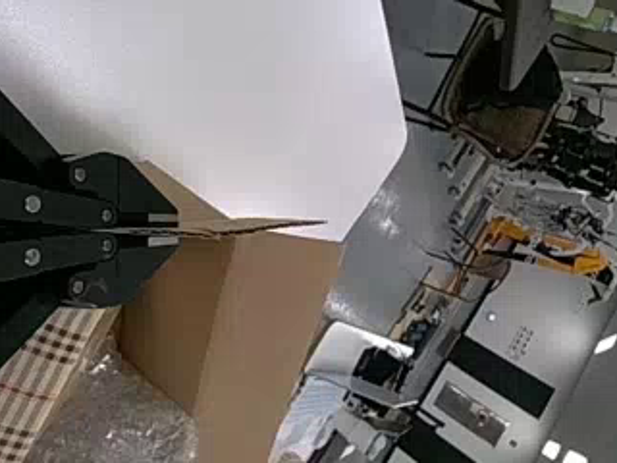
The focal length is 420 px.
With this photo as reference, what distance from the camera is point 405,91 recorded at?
2.27 m

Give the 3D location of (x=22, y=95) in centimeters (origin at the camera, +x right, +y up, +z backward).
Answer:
(-16.4, 7.9, -25.4)

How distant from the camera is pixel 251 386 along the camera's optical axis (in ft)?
1.00

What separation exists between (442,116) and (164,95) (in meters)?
1.56

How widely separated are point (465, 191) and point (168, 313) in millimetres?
4117

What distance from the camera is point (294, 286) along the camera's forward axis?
0.992ft

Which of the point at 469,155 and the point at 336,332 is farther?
the point at 469,155

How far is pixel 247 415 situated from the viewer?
313mm

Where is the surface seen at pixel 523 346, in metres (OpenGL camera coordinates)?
(4.392, -2.347, -8.133)

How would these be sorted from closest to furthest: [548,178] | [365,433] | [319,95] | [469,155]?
[319,95]
[365,433]
[469,155]
[548,178]

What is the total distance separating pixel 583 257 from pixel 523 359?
145.38 inches

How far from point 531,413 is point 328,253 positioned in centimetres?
945.7

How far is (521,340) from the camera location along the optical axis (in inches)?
321.75

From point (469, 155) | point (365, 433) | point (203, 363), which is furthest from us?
point (469, 155)

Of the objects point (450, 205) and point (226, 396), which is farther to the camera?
point (450, 205)

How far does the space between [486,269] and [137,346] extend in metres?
4.37

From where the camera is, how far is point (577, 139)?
7.950 ft

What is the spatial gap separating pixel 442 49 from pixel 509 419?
8.15 meters

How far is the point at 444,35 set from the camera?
2.31 metres

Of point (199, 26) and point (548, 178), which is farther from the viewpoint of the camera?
point (548, 178)

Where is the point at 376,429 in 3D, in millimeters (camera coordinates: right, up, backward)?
(241, -691, -1439)

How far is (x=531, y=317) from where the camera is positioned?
26.750ft

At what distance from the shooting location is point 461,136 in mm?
1672
